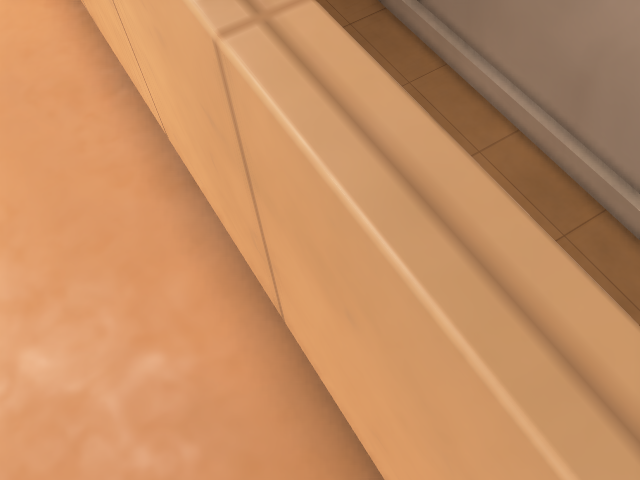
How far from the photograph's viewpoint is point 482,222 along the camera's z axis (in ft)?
0.503

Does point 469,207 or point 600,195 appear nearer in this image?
point 469,207

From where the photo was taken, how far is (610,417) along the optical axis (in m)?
0.126

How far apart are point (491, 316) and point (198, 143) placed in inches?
9.89

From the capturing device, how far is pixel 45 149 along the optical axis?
1.701ft

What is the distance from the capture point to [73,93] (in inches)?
21.82

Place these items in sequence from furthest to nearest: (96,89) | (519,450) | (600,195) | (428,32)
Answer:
(428,32) → (600,195) → (96,89) → (519,450)

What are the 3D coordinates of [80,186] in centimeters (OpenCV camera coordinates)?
(-20.4, -4.6, 49.5)

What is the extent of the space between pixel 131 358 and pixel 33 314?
0.088m

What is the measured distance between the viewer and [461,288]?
0.143 meters

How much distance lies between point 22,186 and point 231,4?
1.213 feet

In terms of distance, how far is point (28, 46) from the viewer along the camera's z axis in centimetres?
59.3

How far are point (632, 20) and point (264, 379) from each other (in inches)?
49.34

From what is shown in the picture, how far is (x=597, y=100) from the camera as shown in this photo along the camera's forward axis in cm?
144.7

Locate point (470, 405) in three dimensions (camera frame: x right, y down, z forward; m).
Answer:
(0.038, 0.042, 0.148)

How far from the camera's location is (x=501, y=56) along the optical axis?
1681 mm

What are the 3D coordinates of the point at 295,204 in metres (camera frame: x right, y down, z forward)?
(-0.009, -0.013, 0.209)

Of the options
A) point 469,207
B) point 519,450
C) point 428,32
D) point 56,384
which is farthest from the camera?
point 428,32

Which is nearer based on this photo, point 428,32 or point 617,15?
point 617,15

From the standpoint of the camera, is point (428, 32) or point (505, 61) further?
point (428, 32)

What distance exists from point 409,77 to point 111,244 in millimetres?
1538

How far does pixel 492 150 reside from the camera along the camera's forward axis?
167.0cm

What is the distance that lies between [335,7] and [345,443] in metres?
1.913
